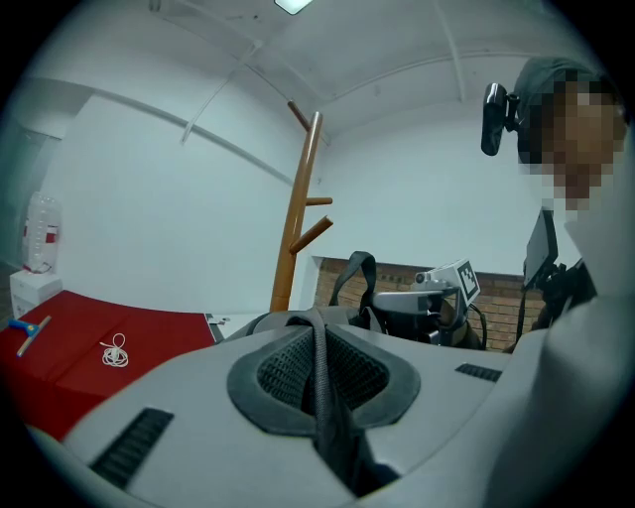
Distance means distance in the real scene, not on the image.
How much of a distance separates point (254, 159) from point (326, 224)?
1.430 meters

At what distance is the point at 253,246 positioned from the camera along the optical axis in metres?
1.268

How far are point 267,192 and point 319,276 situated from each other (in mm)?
1039

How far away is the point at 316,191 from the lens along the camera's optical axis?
1.748 meters

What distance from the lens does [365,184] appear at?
1344 mm

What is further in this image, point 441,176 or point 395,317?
point 441,176

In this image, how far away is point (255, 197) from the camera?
1239 millimetres

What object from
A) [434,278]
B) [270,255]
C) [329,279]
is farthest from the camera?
[329,279]

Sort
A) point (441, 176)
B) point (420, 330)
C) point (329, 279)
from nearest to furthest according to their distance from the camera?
point (420, 330)
point (441, 176)
point (329, 279)

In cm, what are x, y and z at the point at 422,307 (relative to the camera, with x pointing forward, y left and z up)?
(17.8, -14.2, -7.7)

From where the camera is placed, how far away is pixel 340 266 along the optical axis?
1.537 metres

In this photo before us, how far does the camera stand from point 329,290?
1563 millimetres

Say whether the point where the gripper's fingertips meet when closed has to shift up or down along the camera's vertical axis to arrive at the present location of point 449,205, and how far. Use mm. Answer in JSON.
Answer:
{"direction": "up", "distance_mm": 378}

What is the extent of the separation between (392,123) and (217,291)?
7.680ft

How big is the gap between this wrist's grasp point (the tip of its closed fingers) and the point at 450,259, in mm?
1092

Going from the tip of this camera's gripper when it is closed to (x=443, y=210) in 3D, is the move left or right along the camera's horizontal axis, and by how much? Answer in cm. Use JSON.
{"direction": "right", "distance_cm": 86.8}

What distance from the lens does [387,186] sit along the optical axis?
119.1cm

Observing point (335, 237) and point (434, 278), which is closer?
point (434, 278)

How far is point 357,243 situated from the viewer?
129.3cm

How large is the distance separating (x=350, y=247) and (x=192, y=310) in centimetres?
140.4

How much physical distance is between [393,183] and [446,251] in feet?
2.336

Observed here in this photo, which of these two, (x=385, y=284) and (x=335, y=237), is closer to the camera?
(x=385, y=284)

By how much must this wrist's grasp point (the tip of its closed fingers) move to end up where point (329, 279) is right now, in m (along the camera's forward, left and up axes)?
(1.482, -0.104, -0.241)

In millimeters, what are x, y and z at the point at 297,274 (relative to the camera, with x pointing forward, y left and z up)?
(1558, 234, -237)

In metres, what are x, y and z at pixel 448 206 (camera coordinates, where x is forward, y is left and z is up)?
(0.845, -0.913, 0.318)

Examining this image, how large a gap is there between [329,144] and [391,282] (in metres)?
1.910

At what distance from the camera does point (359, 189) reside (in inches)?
54.34
